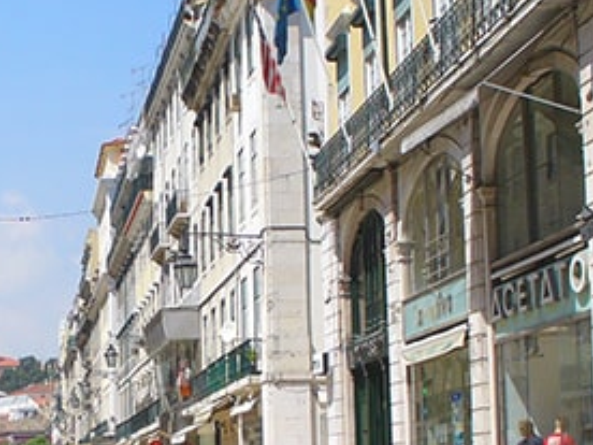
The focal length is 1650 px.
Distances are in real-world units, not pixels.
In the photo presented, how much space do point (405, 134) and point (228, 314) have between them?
22595 mm

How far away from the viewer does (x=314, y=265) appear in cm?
3983

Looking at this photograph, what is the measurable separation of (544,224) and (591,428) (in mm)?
2904

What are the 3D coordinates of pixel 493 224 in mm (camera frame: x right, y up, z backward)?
(2626, -37, -22528)

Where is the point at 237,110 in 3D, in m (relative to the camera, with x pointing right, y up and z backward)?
(-1.60, 3.00, -44.67)

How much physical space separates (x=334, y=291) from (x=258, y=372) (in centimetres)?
938

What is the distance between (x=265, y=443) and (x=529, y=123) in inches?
777

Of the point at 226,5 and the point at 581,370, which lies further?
the point at 226,5

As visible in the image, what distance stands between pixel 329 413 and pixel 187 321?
22.3 meters

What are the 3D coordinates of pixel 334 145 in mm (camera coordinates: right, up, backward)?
(678, 1412, -30541)

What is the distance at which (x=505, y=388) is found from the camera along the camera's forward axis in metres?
22.1

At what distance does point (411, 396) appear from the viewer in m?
26.8

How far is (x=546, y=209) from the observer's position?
2060cm

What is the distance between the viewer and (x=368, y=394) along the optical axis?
99.7 feet

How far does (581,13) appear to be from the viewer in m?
18.4

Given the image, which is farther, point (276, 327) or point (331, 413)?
point (276, 327)

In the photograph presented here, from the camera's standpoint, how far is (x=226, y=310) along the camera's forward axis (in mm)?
47541

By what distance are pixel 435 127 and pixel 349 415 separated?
31.7 ft

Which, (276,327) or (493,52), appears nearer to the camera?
(493,52)

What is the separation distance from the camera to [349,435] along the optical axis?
31.3 m

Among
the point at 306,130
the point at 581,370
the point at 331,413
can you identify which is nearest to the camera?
the point at 581,370

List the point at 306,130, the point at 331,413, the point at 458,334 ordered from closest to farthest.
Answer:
the point at 458,334 → the point at 331,413 → the point at 306,130

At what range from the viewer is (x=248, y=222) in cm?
4271
